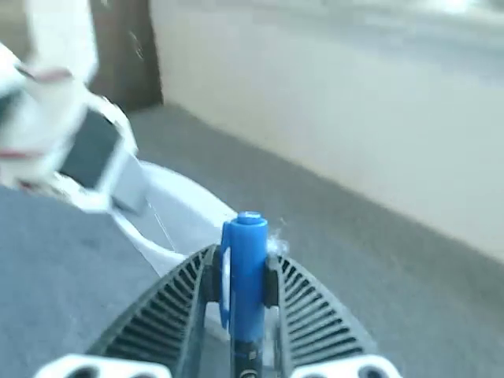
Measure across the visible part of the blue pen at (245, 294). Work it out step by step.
Actual size ≈ 1.5 cm
Endpoints: (221, 294), (262, 295)
Size in the image = √((262 − 221)² + (295 − 294)²) = 41 px
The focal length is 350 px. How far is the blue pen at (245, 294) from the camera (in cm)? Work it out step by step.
Depth = focal length × actual size ÷ size in the image = 350 × 1.5 ÷ 41 = 12.8 cm
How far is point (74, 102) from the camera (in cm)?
14.6
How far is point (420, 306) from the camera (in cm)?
41.7
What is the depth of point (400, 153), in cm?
51.3
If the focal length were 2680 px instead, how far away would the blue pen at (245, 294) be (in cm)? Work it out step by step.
Depth = focal length × actual size ÷ size in the image = 2680 × 1.5 ÷ 41 = 98.0 cm
